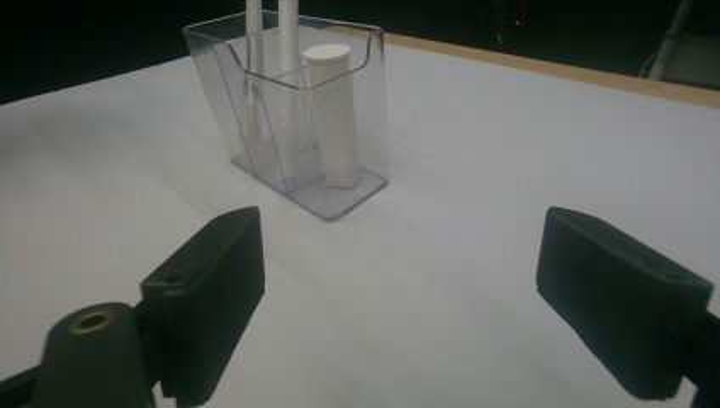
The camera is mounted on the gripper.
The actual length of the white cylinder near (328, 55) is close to 3 in.
